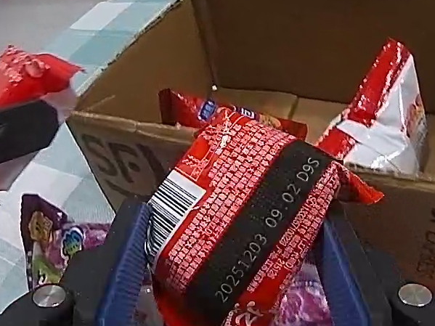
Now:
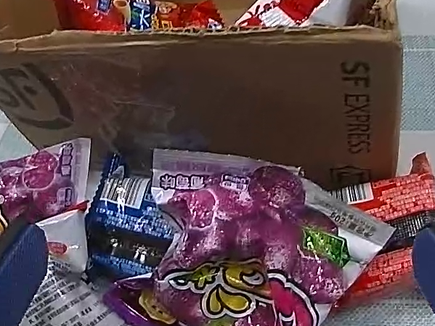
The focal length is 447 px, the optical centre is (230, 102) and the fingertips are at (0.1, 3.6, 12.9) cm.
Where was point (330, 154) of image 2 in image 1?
[399, 275]
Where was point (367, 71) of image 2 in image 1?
out of view
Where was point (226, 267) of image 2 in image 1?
out of view
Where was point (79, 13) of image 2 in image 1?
[183, 109]
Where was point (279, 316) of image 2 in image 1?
out of view
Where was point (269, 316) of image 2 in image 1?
out of view
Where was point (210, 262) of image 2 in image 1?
out of view
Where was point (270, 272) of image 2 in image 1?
out of view
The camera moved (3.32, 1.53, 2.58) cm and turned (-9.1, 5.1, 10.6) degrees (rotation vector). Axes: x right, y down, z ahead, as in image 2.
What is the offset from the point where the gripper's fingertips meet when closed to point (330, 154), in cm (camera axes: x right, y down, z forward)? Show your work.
In image 1: (399, 275)
Lens distortion: too large to triangulate
Estimated depth ≈ 19.7 cm
Right of the camera = (x - centre x) * depth / focal length = (330 - 230) * 19.7 / 447 = 4.4 cm
Down from the camera = (y - centre y) * depth / focal length = (154 - 102) * 19.7 / 447 = 2.3 cm
From the fingertips = (right, down, depth) - fingertips = (4.4, 2.3, 19.7) - (0.1, 3.6, 12.9) = (4.3, -1.3, 6.8) cm
Between the fingers? no
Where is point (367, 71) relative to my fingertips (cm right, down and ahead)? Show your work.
In image 1: out of view, so can't triangulate
Estimated depth ≈ 15.1 cm
Right of the camera ≈ 4.8 cm
Down from the camera ≈ -1.1 cm
From the fingertips = (right, down, depth) - fingertips = (4.8, -1.1, 15.1) - (0.1, 3.6, 12.9) = (4.7, -4.7, 2.2) cm
Between the fingers? no
